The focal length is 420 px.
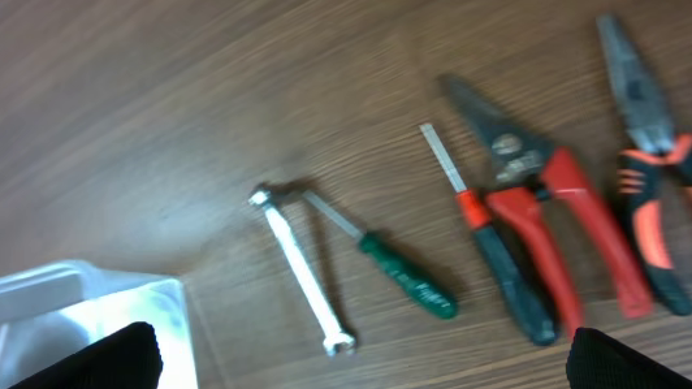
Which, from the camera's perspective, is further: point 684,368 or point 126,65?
point 126,65

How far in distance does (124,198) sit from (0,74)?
18.7 centimetres

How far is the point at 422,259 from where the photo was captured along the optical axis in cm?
27.1

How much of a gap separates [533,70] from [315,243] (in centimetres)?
17.9

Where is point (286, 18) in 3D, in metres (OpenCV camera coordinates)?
(-0.042, -0.125, 0.301)

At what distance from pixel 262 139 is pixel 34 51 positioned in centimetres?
25.0

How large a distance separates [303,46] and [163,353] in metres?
0.264

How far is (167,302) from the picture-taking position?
0.342 metres

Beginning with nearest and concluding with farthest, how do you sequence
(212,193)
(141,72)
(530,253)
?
(530,253), (212,193), (141,72)

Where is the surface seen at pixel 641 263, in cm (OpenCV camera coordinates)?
(15.9, 3.7, 21.9)

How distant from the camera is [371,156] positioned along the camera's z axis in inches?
11.10

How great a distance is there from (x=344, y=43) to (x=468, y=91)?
0.092m

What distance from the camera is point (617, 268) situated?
0.725 ft

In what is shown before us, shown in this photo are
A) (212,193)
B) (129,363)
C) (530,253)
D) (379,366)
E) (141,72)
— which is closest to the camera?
(129,363)

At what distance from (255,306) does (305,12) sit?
0.215 metres

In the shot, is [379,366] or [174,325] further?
[174,325]

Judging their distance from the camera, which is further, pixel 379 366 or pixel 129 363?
pixel 379 366

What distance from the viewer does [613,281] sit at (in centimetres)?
23.4

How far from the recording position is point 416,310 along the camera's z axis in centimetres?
27.3

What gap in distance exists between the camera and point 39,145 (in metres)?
0.387

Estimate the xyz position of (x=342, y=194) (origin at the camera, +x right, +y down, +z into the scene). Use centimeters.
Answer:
(-0.2, 0.0, 28.9)

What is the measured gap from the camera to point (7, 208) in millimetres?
403

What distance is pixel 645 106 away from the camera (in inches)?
8.50
